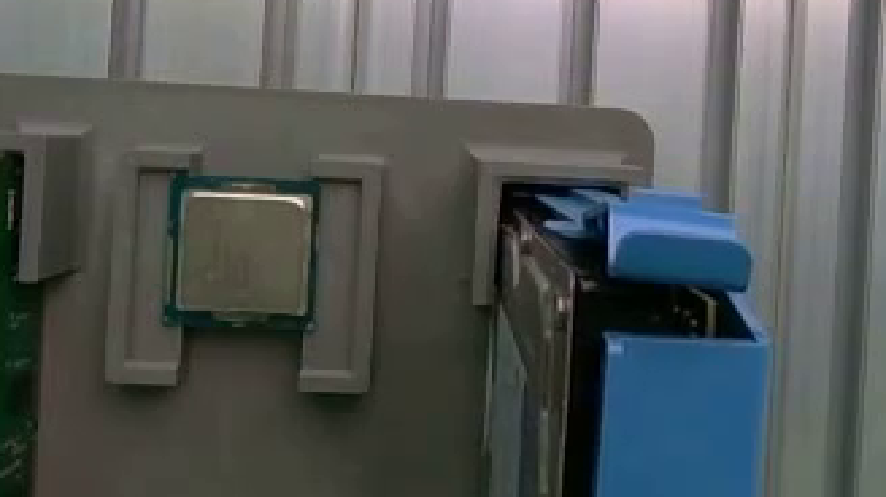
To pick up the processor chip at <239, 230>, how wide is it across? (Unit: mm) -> I'd put it at 34 mm.
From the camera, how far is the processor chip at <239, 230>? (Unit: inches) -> I'd say 10.2 in.
